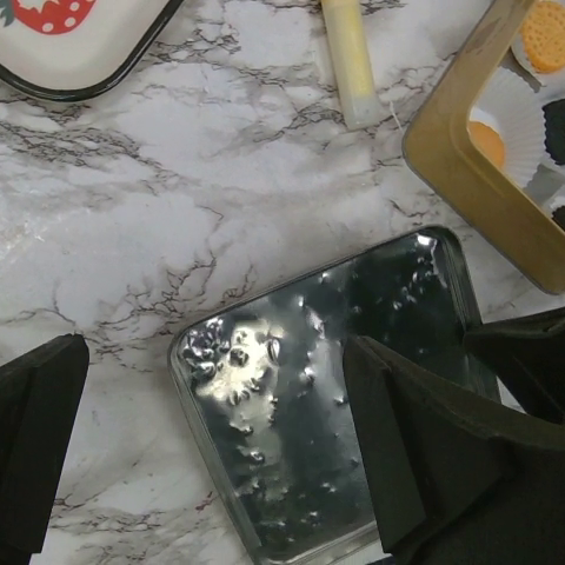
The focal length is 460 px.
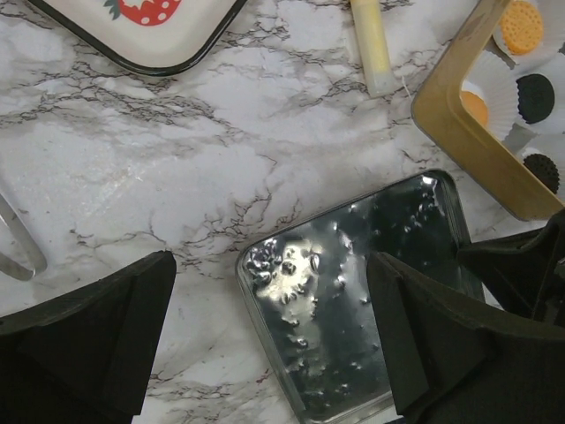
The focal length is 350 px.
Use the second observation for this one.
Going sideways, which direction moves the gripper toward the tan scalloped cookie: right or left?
Right.
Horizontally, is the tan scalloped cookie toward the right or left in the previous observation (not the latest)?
Right.
